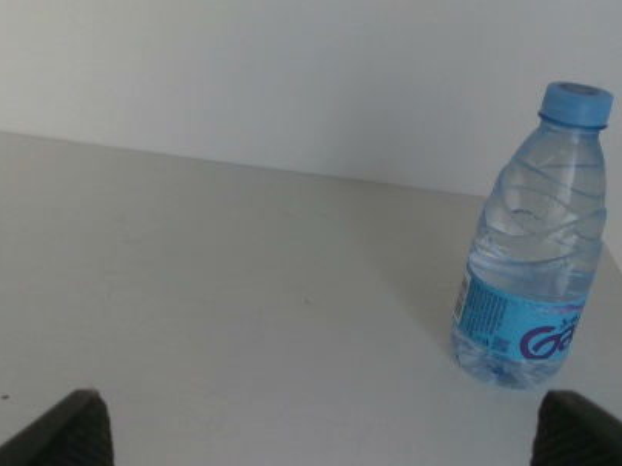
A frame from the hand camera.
With the gripper as reference, the bottle at pixel [533, 256] sits to the right.
To be level with the bottle at pixel [533, 256], the gripper must still advance 228 millimetres.
